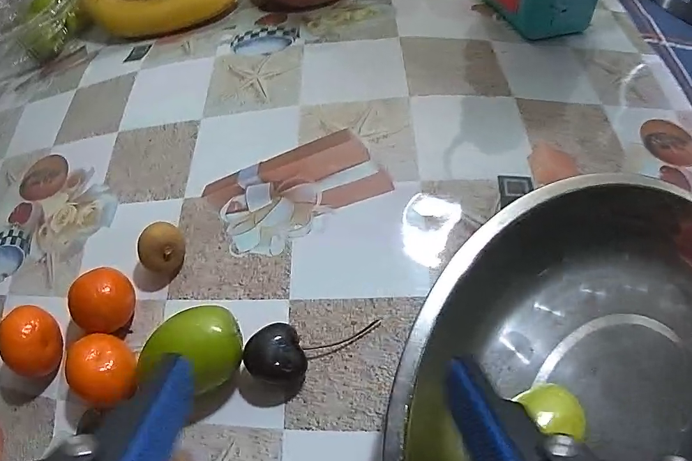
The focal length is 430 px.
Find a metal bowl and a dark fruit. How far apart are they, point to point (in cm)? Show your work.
Metal bowl: pixel (614, 290), depth ~ 17.8 cm
Dark fruit: pixel (273, 353), depth ~ 17.6 cm
Offset in the image plane ~ 17.1 cm
Depth offset = 17.8 - 17.6 = 0.2 cm
Distance = sqrt(offset in the image plane**2 + depth offset**2) = sqrt(17.1**2 + 0.2**2) = 17.1 cm
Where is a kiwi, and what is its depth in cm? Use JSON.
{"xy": [160, 245], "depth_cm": 20.6}
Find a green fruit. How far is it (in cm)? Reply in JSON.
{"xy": [203, 334], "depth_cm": 17.0}
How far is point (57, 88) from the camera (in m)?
0.325
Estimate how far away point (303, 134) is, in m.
0.247
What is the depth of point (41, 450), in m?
0.188
